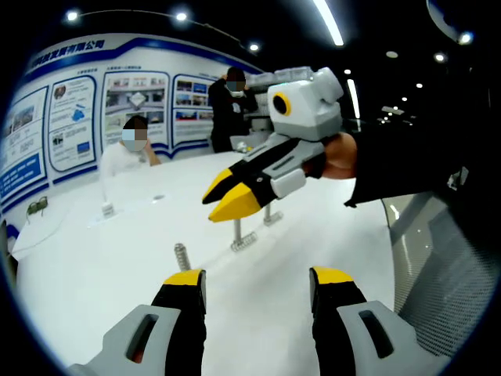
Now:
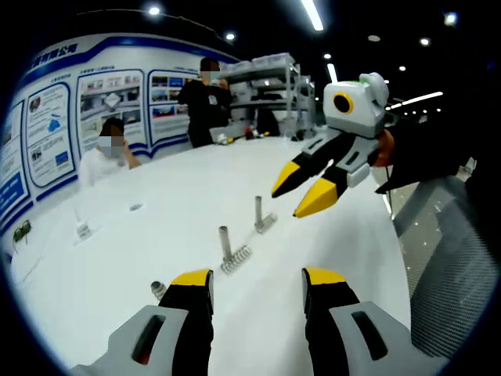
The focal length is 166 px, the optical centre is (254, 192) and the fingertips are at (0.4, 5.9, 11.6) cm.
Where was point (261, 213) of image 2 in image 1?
[269, 211]
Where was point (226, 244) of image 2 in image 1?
[237, 229]
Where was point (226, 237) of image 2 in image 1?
[238, 224]
